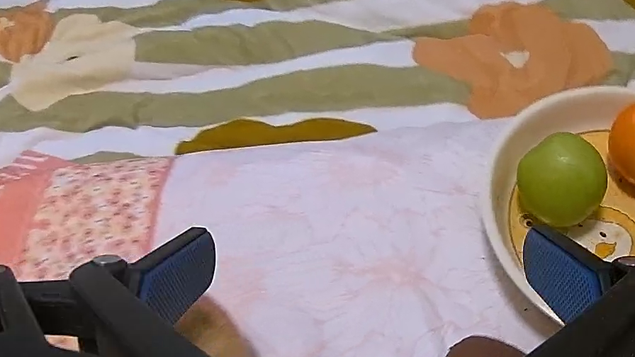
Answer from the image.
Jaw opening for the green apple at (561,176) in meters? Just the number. 0.052
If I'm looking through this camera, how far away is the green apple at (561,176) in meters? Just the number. 0.279
